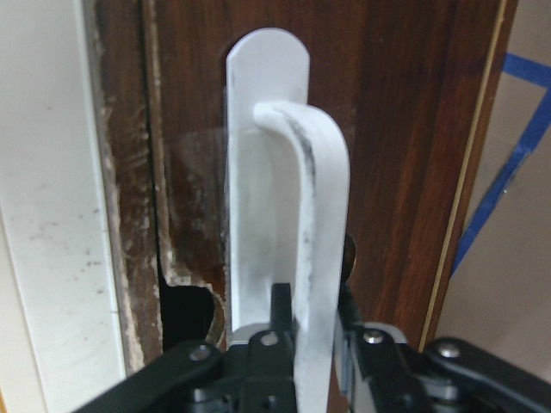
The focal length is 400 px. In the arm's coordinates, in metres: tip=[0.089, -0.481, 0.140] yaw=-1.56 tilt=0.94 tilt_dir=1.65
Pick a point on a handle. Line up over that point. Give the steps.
Handle: at (319, 215)
Spot straight below the gripper: (496, 232)
Gap right in the image ≈ 0.024 m (measured in the arm's xy plane; from this camera angle, the point appears left of the landing spot)
Gap up in the image ≈ 0.045 m
Image right, in the arm's axes = (cos(yaw), sin(yaw)) = (cos(-1.56), sin(-1.56)) = (0.011, -1.000)
Image up, in the arm's axes = (-sin(yaw), cos(yaw)) = (1.000, 0.011)
Move = gap right · image right + gap up · image up = 0.024 · (0.011, -1.000) + 0.045 · (1.000, 0.011) = (0.045, -0.024) m
Goal = tip + move = (0.089, -0.481) + (0.045, -0.024) = (0.134, -0.505) m
Distance to move = √(0.045² + (-0.024)²) = 0.051 m
Lined up already (within 0.02 m)? 0.051 ≥ 0.02, so no
